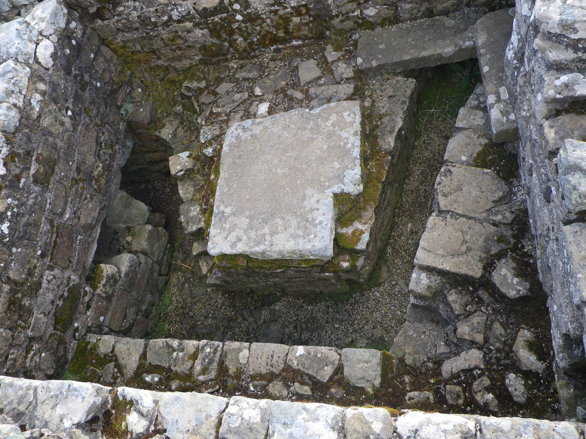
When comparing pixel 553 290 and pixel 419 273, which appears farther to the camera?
pixel 419 273

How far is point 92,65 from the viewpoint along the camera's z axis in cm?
348

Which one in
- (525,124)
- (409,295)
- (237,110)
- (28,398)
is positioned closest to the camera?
(28,398)

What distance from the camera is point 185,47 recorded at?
148 inches

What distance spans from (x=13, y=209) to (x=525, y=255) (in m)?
3.12

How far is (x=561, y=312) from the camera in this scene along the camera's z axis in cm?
200

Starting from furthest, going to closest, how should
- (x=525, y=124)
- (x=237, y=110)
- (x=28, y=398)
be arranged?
(x=237, y=110) > (x=525, y=124) > (x=28, y=398)

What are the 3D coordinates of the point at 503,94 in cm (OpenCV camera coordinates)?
(137, -82, 280)

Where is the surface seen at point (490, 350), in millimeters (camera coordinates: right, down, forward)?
(1109, 737, 2410)

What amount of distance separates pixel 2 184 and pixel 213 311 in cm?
172

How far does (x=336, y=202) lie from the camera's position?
2.85 meters

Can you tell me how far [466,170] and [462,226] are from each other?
0.43 meters

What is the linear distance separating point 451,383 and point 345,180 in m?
1.37

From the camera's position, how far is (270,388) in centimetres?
254

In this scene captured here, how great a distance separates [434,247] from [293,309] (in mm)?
1207

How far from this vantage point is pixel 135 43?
370cm

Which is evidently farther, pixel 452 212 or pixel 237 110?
pixel 237 110

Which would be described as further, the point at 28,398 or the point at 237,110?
the point at 237,110

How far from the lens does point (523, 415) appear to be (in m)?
2.23

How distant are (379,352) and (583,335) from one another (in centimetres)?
109

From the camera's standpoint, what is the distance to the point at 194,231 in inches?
134

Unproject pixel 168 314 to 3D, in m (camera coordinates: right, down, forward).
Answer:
(-1.05, 0.80, 3.62)

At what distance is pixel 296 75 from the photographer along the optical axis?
11.7 ft
